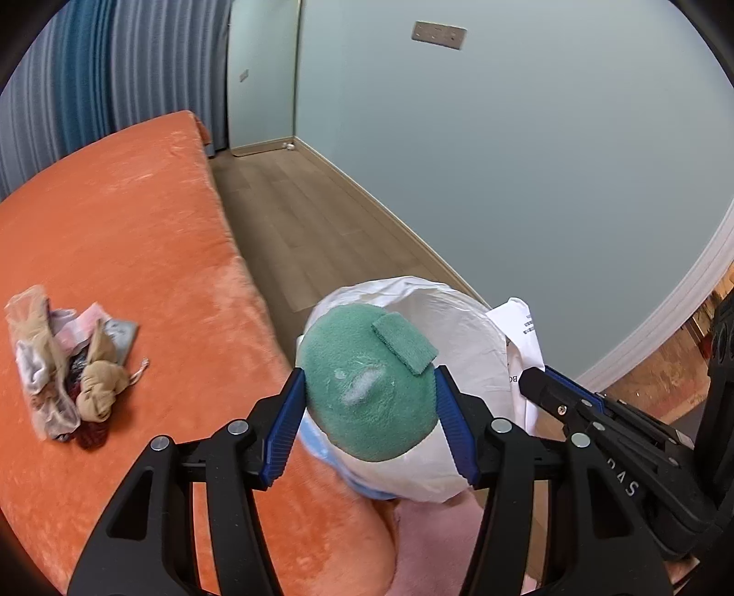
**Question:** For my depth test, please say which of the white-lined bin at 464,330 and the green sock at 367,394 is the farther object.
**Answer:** The white-lined bin.

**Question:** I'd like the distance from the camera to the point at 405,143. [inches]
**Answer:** Around 41.6 in.

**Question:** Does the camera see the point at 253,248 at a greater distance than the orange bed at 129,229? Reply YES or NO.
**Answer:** YES.

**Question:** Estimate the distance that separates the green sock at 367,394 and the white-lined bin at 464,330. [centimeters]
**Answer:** Around 29.9 cm.

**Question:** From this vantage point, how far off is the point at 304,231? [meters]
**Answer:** Around 1.214 m.

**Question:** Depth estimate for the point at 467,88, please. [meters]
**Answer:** Around 0.719 m.

